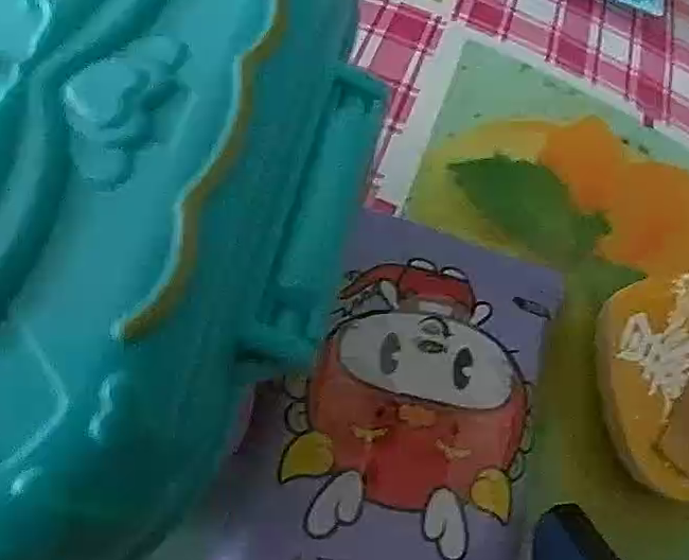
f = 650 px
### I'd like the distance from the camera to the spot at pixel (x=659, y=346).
12.2 cm

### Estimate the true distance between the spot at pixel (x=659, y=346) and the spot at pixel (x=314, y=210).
9.8 cm

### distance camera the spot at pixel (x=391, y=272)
12.2 cm

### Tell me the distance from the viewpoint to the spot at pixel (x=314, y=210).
5.3 cm

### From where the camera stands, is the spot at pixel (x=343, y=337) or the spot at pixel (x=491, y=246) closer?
The spot at pixel (x=343, y=337)

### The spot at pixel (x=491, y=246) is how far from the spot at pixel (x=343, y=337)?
4.7 cm

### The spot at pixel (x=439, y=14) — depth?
16.6 cm

